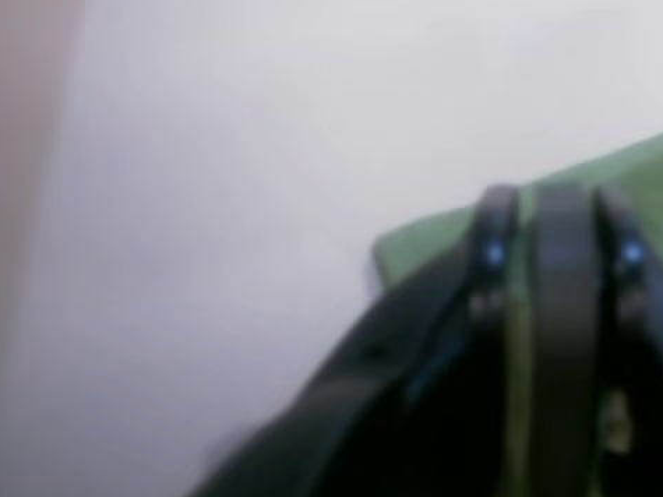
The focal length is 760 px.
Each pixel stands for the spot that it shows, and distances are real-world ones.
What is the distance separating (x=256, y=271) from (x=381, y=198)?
0.044 m

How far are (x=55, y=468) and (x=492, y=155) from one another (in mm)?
170

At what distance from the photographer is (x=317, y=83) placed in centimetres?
23.1

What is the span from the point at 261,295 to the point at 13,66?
0.104 m

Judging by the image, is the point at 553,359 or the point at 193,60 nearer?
the point at 553,359

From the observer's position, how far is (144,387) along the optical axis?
257 millimetres

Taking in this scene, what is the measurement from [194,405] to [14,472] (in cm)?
6.5

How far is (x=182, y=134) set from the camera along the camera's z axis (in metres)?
0.248

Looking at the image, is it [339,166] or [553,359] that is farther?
[339,166]

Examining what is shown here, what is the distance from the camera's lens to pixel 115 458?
0.261m

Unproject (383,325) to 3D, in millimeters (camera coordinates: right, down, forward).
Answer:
(6, 9, 92)

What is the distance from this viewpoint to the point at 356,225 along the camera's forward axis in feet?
0.751

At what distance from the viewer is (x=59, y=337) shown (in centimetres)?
26.6

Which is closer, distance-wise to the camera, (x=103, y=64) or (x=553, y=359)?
(x=553, y=359)

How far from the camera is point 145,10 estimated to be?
25.0 centimetres

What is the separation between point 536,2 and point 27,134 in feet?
0.527

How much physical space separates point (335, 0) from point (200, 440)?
0.453 ft

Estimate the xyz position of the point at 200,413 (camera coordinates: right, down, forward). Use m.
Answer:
(-0.038, 0.051, 0.250)

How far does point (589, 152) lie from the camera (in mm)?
203

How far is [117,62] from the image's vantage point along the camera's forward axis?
0.254 metres

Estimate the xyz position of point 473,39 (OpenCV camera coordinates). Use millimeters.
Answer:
(40, -59, 214)
